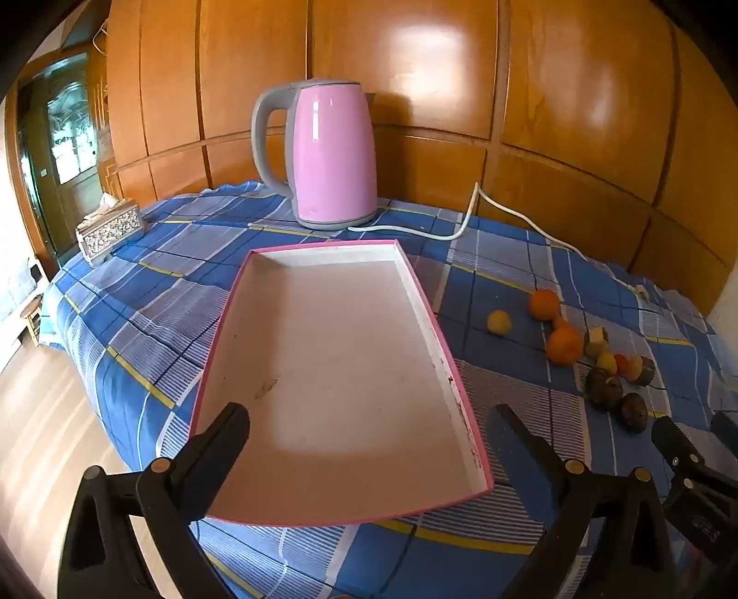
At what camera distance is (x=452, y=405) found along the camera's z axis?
0.627 ft

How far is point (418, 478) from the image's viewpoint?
161 mm

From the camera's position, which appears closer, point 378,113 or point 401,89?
point 401,89

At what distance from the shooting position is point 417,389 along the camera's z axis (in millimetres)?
213

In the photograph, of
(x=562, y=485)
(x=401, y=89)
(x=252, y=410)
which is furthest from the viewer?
(x=401, y=89)

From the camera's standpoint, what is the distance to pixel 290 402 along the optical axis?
0.20 metres

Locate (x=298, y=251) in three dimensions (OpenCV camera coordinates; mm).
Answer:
(-82, -84, 330)

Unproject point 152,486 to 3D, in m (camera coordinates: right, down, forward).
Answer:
(-0.057, 0.044, 0.050)

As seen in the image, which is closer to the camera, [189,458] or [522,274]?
[189,458]

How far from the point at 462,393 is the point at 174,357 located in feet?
0.84

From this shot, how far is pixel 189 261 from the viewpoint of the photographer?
14.78 inches

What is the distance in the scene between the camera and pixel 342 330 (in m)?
0.26

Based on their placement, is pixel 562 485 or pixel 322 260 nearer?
pixel 562 485

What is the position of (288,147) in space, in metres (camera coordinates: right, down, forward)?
(-0.114, -0.255, 0.351)

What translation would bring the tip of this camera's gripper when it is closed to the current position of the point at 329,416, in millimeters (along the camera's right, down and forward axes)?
(-26, 34, 64)

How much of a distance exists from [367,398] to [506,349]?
146mm

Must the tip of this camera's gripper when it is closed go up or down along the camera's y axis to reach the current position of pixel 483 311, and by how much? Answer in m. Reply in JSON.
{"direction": "up", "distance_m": 0.045}

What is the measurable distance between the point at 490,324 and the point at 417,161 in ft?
1.25

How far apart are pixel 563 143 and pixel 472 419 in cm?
50.8

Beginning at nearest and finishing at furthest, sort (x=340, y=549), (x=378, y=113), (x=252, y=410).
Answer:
(x=340, y=549) < (x=252, y=410) < (x=378, y=113)

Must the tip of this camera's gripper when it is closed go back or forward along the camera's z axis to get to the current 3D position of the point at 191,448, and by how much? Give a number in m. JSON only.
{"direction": "back", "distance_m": 0.061}

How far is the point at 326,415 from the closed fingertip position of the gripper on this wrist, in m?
0.08

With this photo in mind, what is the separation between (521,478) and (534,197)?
535mm

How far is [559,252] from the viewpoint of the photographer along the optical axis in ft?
1.29

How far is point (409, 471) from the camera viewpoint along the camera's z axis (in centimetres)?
16.5

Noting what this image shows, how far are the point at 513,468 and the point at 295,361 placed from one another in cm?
19.0

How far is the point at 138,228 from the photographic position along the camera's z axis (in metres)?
0.46
